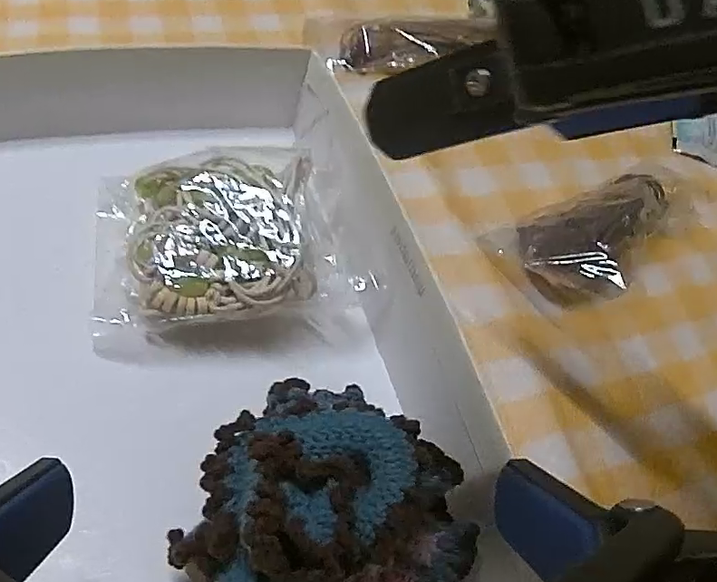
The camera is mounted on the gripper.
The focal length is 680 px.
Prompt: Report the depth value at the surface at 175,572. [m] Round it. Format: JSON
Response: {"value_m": 0.20}

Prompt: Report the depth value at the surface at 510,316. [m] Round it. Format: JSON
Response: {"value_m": 0.30}

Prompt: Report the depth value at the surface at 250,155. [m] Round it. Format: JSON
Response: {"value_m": 0.27}

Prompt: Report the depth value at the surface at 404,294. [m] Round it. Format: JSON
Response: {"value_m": 0.26}

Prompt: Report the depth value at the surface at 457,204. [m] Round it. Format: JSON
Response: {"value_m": 0.34}

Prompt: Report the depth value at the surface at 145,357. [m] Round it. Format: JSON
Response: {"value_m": 0.25}

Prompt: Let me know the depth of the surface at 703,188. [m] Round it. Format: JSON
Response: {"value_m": 0.40}

